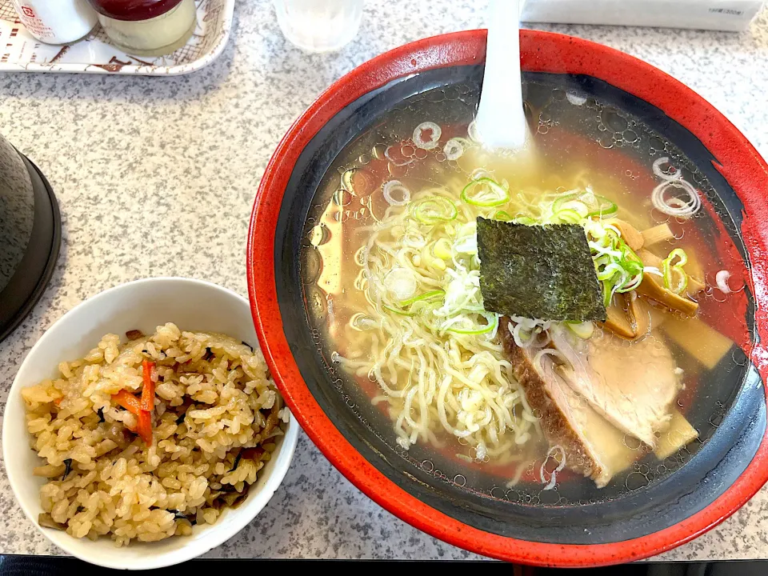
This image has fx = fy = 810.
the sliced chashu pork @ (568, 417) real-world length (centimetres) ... 7.6
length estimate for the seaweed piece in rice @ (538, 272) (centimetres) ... 5.8
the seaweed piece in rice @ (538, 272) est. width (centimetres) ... 4.1
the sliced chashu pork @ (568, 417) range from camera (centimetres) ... 32.8
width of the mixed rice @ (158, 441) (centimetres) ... 10.1
